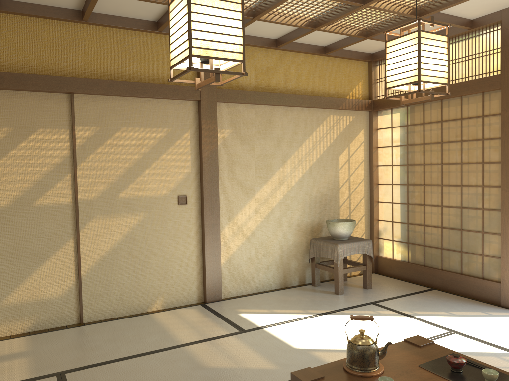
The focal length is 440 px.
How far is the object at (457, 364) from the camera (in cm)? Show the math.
Endpoints: (446, 360), (466, 360)
Physical size ≈ 10.7 cm
Apparent size = 466 − 446 = 20 px
Depth = focal length × physical size ÷ apparent size = 440 × 10.7 ÷ 20 = 235.4 cm
